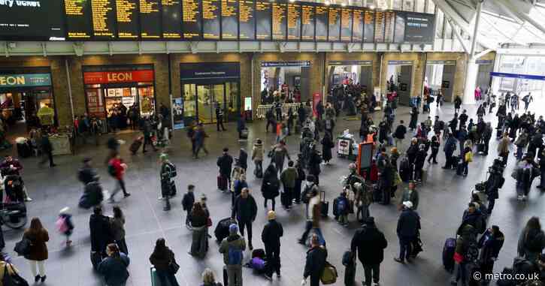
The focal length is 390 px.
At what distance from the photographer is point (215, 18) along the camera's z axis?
19.2 m

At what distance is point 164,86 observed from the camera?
2077 centimetres

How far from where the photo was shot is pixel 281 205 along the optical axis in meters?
11.2

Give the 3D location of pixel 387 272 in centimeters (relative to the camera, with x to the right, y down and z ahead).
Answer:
(230, 259, 790)

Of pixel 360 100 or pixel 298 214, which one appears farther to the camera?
pixel 360 100

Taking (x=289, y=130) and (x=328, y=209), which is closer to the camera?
(x=328, y=209)

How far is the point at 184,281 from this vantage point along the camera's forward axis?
24.5ft

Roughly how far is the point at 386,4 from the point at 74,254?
91.3ft

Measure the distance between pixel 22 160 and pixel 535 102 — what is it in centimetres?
3843

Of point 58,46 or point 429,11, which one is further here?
point 429,11

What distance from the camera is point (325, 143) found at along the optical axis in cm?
1434

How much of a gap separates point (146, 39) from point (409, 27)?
17.9 meters

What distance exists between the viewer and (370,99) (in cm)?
2808

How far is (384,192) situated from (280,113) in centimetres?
1209

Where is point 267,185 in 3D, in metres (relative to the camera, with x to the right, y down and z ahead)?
(-0.14, 1.11, 10.21)

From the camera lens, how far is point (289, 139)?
63.1ft

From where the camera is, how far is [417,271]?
7953 mm

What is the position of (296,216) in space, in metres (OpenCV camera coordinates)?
(0.64, 1.95, 10.42)

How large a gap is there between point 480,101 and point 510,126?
17287 mm

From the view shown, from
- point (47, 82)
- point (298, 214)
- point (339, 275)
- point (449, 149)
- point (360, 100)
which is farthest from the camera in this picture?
point (360, 100)

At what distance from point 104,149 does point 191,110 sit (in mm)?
5944

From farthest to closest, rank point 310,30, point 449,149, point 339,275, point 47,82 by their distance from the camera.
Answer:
point 310,30, point 47,82, point 449,149, point 339,275

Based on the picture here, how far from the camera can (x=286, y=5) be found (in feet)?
69.5
